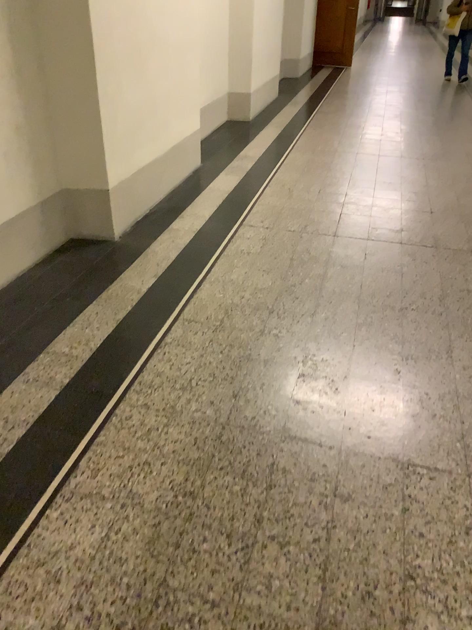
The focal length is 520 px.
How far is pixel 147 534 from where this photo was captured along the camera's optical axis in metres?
1.45

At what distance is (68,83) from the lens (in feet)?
8.84

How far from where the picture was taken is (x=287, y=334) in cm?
232

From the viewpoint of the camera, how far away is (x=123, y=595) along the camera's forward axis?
4.30 feet

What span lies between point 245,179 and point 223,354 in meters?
2.34

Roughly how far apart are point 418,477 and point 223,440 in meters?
0.63

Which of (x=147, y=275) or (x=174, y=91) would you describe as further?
(x=174, y=91)

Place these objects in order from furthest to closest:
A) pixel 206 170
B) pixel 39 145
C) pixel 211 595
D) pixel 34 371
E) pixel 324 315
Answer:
pixel 206 170, pixel 39 145, pixel 324 315, pixel 34 371, pixel 211 595

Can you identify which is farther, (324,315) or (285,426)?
(324,315)

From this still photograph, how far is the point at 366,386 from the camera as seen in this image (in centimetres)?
204

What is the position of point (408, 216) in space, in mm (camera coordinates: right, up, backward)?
(1196, 633, -3607)

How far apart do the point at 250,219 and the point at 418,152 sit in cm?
240

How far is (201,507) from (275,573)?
286 mm

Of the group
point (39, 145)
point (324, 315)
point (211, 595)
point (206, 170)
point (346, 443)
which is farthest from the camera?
point (206, 170)

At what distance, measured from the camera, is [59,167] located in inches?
114

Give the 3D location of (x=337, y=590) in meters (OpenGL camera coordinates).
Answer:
(0.26, -0.72, -1.34)

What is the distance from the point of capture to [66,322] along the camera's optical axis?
2355 mm

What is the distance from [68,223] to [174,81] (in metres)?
1.47

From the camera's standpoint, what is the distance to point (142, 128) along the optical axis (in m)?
3.31

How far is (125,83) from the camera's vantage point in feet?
9.87

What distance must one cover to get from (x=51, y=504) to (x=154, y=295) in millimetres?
1243

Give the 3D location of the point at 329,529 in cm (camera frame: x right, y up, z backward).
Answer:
(27, -63, -149)

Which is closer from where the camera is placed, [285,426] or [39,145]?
[285,426]
